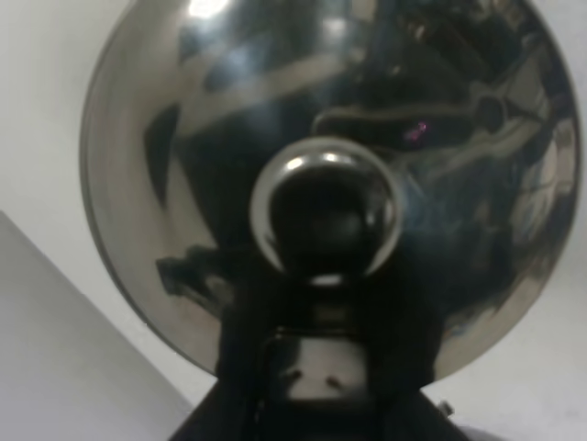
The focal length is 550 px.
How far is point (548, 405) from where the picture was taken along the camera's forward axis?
26.0cm

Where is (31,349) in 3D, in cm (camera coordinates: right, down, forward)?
(-21.0, 9.9, 44.3)

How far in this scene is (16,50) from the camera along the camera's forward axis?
0.881ft

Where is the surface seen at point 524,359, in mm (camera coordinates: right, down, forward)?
(101, 61, 250)

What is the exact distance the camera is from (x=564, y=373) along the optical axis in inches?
9.65

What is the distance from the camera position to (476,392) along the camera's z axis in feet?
0.902

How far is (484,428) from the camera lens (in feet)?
0.940

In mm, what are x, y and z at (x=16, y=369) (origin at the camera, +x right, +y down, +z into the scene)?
(-222, 116, 444)

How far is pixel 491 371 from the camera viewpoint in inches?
10.33

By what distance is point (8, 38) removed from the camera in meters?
0.265

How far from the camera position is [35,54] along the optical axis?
26.4 cm

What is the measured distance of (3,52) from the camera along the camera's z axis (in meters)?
0.272
